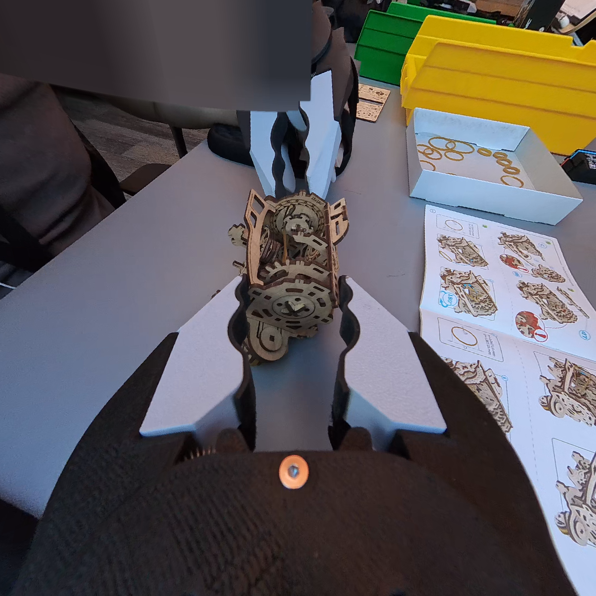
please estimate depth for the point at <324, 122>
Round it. 18 cm
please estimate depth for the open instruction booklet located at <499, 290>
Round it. 22 cm
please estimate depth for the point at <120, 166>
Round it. 152 cm
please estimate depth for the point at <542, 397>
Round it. 17 cm
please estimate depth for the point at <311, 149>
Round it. 18 cm
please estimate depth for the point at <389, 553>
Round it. 4 cm
